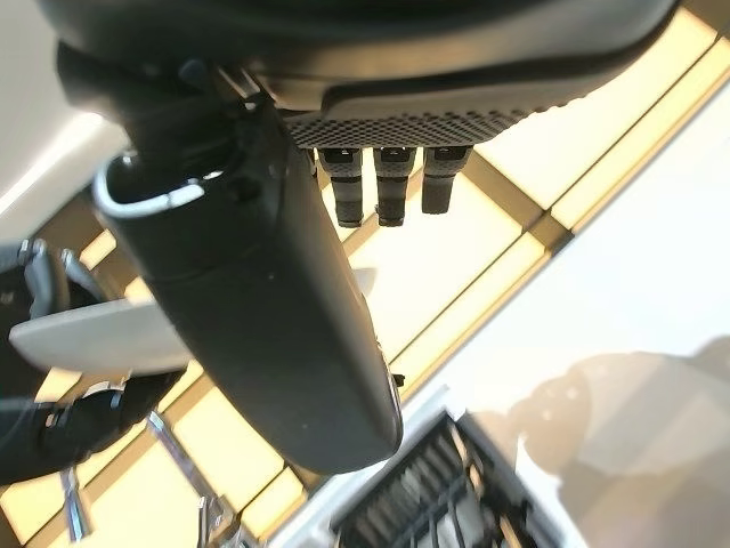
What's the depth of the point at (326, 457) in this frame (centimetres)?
9.0 centimetres.
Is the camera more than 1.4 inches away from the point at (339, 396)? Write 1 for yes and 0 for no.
1
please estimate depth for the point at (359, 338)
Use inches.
3.0 inches.
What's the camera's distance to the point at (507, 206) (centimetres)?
79.0 centimetres.
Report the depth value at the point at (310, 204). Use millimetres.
61 millimetres.
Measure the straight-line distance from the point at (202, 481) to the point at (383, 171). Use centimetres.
73.4 centimetres.
